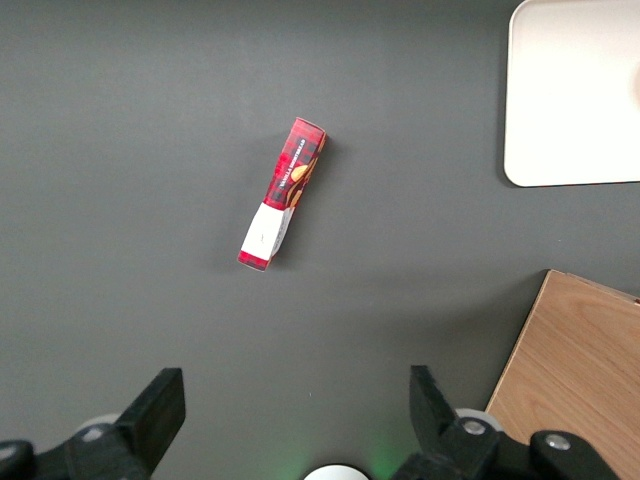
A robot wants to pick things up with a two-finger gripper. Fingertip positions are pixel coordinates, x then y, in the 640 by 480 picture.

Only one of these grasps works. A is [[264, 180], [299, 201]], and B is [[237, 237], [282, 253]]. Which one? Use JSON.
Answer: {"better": "A", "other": "off_balance"}

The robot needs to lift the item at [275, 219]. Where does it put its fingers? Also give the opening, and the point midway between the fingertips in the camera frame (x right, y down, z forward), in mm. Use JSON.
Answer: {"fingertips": [[262, 187], [297, 202]], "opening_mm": 52, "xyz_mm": [-60, -70, 541]}

